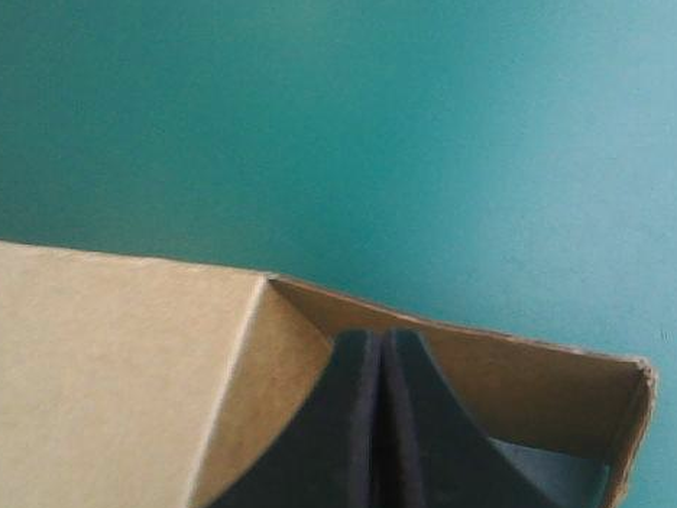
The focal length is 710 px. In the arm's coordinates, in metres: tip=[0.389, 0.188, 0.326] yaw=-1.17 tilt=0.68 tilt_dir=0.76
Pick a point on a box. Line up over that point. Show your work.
Box: at (94, 392)
Spot straight below the gripper: (506, 391)
Error right in the picture ≈ -0.087 m
Error up in the picture ≈ -0.002 m
Picture right, in the arm's axes = (cos(yaw), sin(yaw)) = (cos(-1.17), sin(-1.17)) = (0.390, -0.921)
Picture up, in the arm's axes = (-sin(yaw), cos(yaw)) = (0.921, 0.390)
Move = error right × picture right + error up × picture up = -0.087 × (0.390, -0.921) + (-0.002) × (0.921, 0.390) = (-0.036, 0.079) m
Goal = tip + move = (0.389, 0.188) + (-0.036, 0.079) = (0.353, 0.267) m
Length of the move = √((-0.036)² + 0.079²) = 0.087 m
Lined up before the move (within 0.02 m)? 0.087 ≥ 0.02, so no
